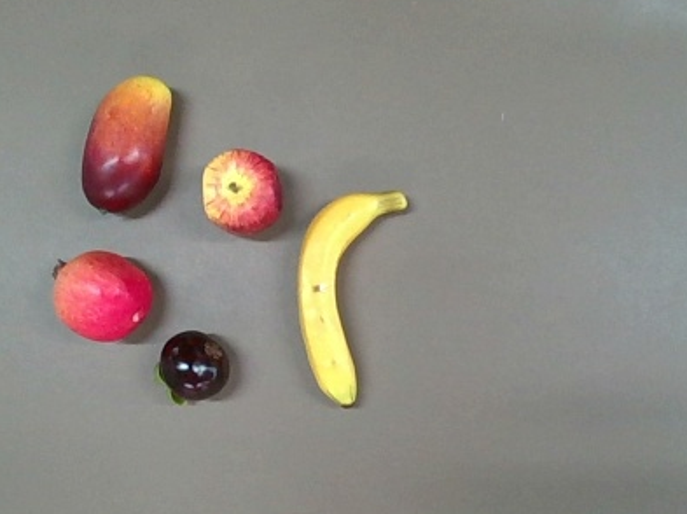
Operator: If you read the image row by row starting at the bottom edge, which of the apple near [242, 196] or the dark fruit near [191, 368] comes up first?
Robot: The dark fruit.
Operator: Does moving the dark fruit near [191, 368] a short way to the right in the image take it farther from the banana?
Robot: No.
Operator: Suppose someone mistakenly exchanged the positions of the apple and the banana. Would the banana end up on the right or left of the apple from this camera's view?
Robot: Left.
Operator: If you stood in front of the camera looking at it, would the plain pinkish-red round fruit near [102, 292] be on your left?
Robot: No.
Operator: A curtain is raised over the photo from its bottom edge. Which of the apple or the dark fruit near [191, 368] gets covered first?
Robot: The dark fruit.
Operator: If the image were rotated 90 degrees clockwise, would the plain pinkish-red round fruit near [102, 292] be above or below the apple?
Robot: Above.
